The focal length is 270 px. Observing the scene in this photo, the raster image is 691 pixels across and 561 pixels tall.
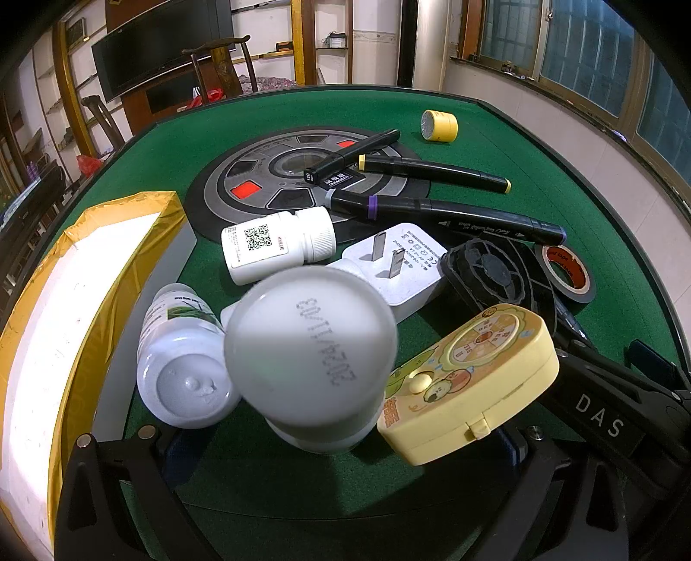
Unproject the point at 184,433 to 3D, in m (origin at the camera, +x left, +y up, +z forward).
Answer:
(0.058, -0.050, 0.076)

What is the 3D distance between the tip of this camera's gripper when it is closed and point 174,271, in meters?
0.117

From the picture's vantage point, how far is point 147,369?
6.7 centimetres

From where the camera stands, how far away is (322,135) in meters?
0.271

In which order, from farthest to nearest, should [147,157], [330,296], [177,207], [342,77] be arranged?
[342,77]
[147,157]
[177,207]
[330,296]

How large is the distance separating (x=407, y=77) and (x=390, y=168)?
1.767 metres

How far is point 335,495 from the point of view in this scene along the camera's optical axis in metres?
0.087

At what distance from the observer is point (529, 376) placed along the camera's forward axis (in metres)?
0.058

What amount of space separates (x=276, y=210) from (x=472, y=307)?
0.147 meters

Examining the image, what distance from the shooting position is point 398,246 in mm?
127

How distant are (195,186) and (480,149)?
1.107 feet

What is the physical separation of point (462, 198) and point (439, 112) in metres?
0.142

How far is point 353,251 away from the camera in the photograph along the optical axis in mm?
126

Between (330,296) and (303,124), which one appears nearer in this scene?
(330,296)

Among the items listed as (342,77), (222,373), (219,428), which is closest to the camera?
(222,373)

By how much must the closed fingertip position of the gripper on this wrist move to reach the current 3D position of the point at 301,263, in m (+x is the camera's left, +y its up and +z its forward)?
(0.021, 0.053, 0.005)

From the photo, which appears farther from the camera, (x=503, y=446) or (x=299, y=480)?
(x=299, y=480)

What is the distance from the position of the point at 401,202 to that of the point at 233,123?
350 mm

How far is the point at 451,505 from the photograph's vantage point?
3.16 inches

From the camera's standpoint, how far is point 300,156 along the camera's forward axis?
23.5cm

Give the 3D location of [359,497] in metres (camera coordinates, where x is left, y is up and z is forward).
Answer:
(-0.007, -0.081, 0.086)

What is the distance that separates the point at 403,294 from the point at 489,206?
152 millimetres

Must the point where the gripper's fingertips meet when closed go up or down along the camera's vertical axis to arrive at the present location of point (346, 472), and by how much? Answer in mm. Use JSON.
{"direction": "down", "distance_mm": 37}

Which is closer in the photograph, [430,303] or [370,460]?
[370,460]

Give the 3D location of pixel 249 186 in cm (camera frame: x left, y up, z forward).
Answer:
(7.9, 9.7, 20.5)

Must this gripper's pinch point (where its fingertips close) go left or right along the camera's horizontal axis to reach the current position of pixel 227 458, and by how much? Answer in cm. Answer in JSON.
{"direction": "left", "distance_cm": 5.0}

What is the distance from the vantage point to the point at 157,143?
1.093 feet
